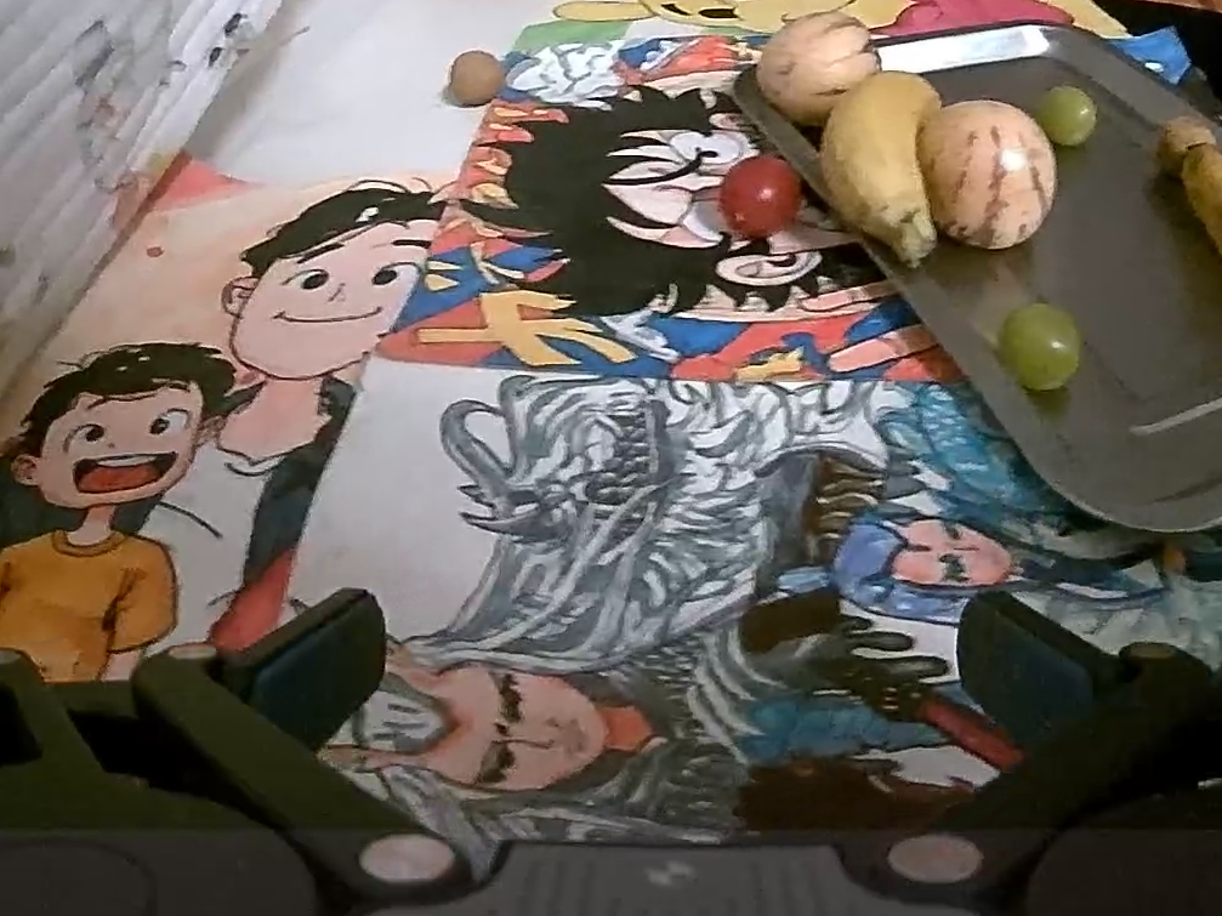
If the image were flipped only top to bottom, which side of the green grape at (x=1036, y=341) would the red tomato at (x=760, y=198) be on, left or right? -> left
Imagine wiping the image blank with a sideways stroke beginning at the right border. Does the grey metal tray at (x=1192, y=417) vanish ahead of the centre point? -> yes
Splitting the image with a vertical line between the green grape at (x=1036, y=341) and the red tomato at (x=760, y=198), is the green grape at (x=1036, y=341) in the right or left part? -> right
